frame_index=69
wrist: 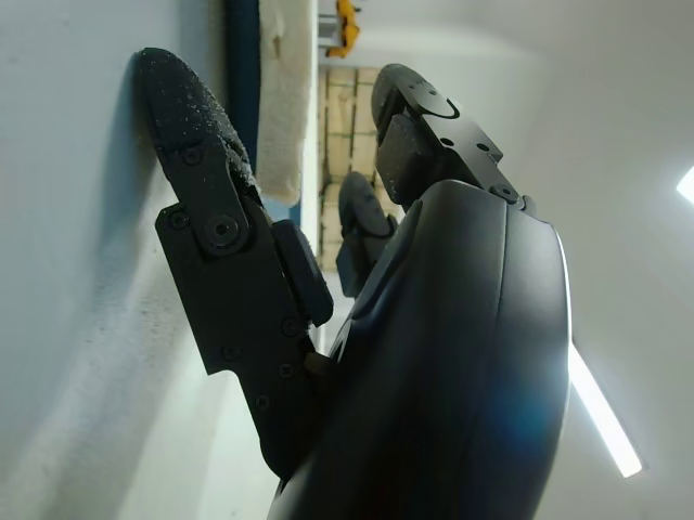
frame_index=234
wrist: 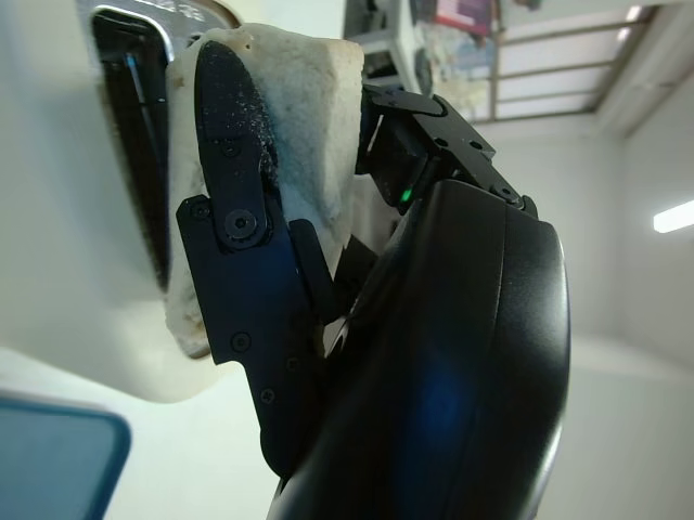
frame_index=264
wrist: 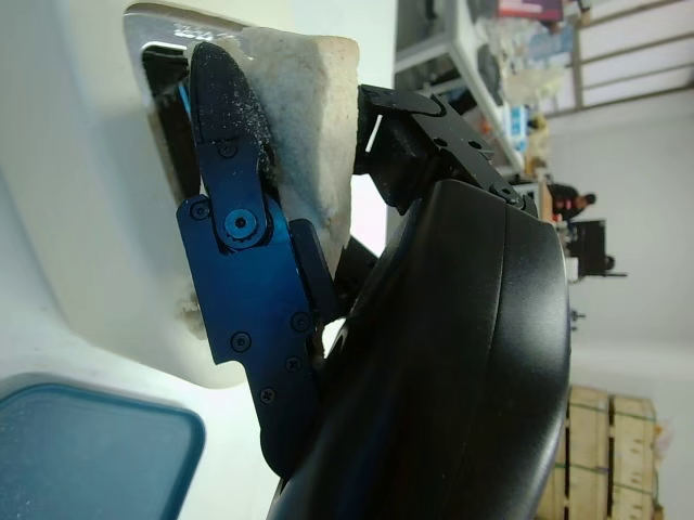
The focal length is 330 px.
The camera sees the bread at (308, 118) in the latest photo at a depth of 8 centimetres.
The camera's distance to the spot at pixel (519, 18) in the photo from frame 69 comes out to 331 centimetres.
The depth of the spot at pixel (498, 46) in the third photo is 130 centimetres.
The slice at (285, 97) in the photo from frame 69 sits 11 centimetres from the camera.
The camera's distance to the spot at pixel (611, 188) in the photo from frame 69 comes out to 251 centimetres.
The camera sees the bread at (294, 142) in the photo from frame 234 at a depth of 9 centimetres.
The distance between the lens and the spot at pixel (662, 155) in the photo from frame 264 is 348 centimetres.
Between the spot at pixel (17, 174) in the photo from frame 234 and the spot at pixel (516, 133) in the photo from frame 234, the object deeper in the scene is the spot at pixel (516, 133) in the photo from frame 234.
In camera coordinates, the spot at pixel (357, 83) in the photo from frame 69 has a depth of 326 centimetres.
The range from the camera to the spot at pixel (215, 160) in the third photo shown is 7 centimetres.
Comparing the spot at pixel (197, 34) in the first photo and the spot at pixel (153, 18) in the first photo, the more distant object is the spot at pixel (197, 34) in the first photo.
